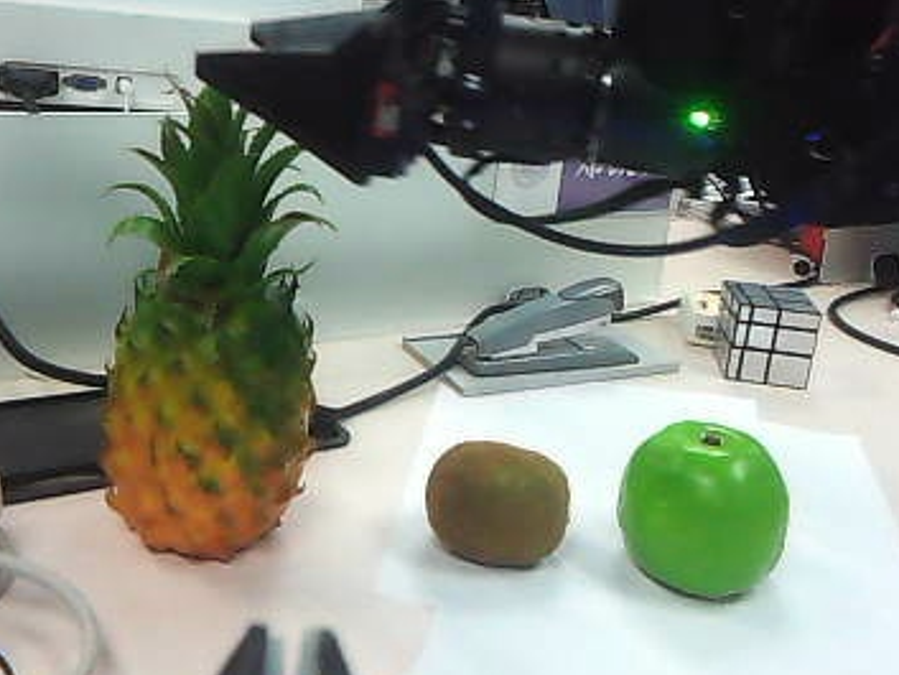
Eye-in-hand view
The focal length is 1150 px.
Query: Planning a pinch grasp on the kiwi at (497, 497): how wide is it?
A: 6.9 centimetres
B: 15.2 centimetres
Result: A
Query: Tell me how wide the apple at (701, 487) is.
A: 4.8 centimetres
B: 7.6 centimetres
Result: B
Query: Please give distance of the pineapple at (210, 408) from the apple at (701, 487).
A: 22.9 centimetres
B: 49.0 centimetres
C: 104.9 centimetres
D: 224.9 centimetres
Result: A
